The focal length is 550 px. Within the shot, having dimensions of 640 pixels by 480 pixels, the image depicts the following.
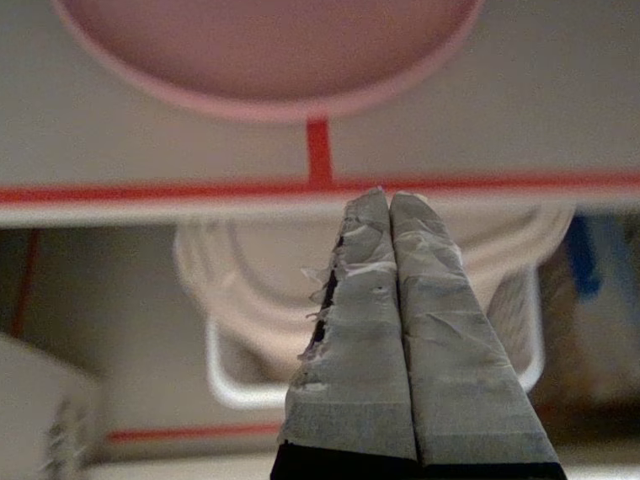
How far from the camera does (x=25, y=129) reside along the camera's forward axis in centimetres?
22.5

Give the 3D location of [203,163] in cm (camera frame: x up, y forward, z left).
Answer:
(3.1, 22.4, 4.7)

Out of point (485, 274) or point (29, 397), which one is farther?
point (29, 397)

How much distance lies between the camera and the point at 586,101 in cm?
24.4

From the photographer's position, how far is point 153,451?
1.837 ft

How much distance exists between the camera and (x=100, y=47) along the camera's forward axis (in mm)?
218

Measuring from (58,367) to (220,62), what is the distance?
36.0 cm

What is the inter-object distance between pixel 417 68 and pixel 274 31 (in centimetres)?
6.7

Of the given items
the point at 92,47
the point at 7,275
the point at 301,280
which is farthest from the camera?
the point at 7,275

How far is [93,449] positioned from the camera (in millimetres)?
529

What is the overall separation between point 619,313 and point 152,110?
0.392 metres

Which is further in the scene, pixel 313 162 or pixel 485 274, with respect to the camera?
pixel 485 274

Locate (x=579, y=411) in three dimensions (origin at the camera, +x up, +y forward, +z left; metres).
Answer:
(-0.160, 0.495, -0.242)

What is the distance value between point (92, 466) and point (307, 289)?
0.351m

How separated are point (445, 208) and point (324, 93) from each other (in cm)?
7.1

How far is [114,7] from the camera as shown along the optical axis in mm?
234

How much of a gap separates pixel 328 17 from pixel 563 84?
11.2cm

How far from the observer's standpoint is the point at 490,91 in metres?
0.243

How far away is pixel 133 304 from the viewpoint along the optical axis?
1.981 feet

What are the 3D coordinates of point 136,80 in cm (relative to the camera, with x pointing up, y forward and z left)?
(6.2, 21.5, 7.1)

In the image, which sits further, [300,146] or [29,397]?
[29,397]

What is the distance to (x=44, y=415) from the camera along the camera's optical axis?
44.8 centimetres

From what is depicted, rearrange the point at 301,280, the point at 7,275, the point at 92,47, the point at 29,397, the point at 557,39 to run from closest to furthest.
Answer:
the point at 92,47 → the point at 557,39 → the point at 301,280 → the point at 29,397 → the point at 7,275
